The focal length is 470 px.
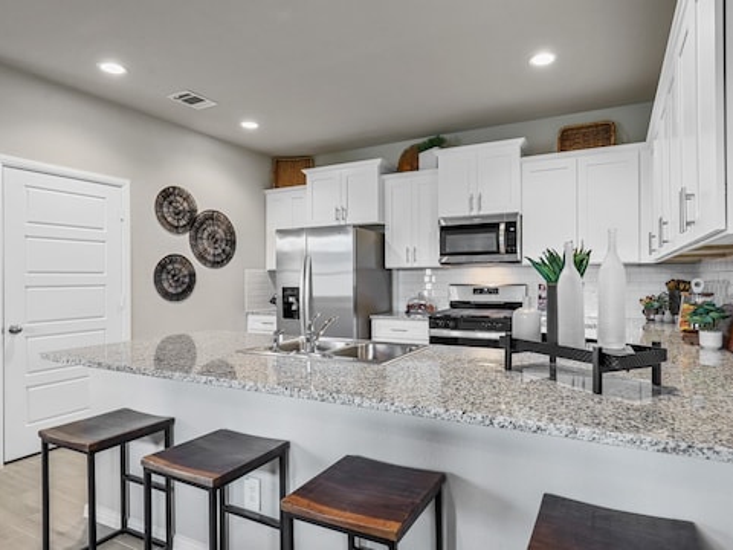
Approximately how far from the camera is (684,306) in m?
2.51

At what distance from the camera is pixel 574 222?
11.8ft

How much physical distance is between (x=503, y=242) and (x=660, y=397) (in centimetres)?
277

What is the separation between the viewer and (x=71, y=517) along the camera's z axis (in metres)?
2.42

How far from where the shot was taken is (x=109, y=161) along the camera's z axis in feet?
12.3

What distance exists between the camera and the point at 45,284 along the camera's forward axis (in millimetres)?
3335

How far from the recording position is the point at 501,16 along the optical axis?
2.45 metres

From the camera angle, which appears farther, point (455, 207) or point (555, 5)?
point (455, 207)

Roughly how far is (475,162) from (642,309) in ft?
5.87

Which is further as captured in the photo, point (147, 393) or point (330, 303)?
point (330, 303)

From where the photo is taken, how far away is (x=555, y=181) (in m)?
3.64

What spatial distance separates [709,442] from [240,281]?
4.52 metres

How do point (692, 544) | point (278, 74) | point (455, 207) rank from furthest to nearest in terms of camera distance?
1. point (455, 207)
2. point (278, 74)
3. point (692, 544)

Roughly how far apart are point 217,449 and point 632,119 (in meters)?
3.85

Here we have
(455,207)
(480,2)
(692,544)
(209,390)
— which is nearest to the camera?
(692,544)

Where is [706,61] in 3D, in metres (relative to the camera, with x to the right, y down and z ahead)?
(0.91, -0.57, 1.20)

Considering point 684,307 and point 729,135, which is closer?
point 729,135

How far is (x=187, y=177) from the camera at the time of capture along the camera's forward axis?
171 inches

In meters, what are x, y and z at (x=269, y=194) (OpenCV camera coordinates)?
(-1.05, -0.88, 5.16)

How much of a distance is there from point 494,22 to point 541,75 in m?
0.82

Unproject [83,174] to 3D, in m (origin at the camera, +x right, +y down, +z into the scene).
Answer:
(-2.08, -0.74, 3.54)

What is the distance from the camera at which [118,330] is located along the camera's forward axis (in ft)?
12.4

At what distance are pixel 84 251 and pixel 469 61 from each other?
3.06m
